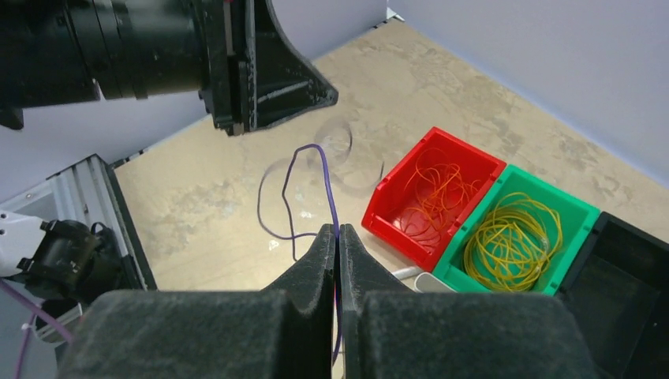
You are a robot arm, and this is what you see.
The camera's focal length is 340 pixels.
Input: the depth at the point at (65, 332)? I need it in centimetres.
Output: 46.2 cm, roughly.
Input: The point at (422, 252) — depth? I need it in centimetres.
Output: Around 45.2 cm.
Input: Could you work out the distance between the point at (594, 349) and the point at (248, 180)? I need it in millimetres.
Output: Straight line: 550 mm.
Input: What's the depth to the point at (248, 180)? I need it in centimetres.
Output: Close to 60.7 cm.
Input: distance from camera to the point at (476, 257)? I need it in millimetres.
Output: It's roughly 473 mm from the lens.
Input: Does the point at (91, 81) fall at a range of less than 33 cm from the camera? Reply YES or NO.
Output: YES
